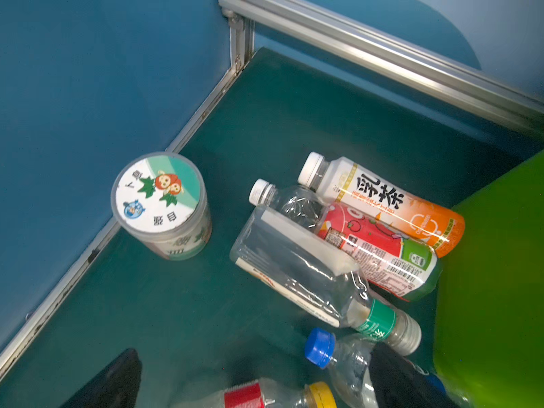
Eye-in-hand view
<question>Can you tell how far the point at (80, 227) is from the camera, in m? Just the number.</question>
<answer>0.251</answer>
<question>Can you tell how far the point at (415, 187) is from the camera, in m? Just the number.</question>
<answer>0.353</answer>
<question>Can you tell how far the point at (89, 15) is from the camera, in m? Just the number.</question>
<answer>0.199</answer>
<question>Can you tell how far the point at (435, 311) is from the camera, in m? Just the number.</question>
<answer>0.278</answer>
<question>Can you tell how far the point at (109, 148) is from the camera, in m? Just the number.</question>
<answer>0.253</answer>
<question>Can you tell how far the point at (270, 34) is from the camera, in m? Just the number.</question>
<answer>0.423</answer>
